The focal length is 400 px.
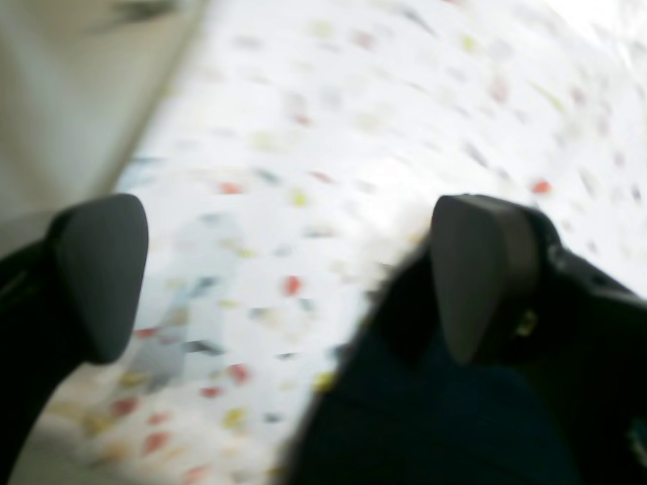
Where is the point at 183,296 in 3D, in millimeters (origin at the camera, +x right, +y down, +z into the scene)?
(-77, 30, 214)

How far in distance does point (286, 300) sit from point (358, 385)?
2.75 inches

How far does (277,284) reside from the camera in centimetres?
22.9

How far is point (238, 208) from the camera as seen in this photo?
21.9 centimetres

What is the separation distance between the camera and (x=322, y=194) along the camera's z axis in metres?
0.231

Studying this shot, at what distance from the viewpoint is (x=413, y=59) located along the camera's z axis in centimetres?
23.8

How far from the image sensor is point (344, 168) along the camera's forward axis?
0.766 ft

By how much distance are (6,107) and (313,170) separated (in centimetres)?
16.0

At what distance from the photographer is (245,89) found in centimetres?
21.4

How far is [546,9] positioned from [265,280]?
239mm

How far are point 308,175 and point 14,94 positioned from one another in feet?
0.508

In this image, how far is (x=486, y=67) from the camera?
0.249m

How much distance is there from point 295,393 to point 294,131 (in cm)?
15.2

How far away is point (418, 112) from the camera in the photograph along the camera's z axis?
0.792 feet

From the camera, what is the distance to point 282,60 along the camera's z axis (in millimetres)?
218

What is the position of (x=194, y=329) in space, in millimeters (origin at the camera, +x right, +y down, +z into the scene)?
(-72, 48, 218)

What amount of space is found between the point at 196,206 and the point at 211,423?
0.124 m

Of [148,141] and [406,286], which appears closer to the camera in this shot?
[148,141]

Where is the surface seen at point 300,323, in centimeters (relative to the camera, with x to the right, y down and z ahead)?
(-1.4, 4.8, 23.3)
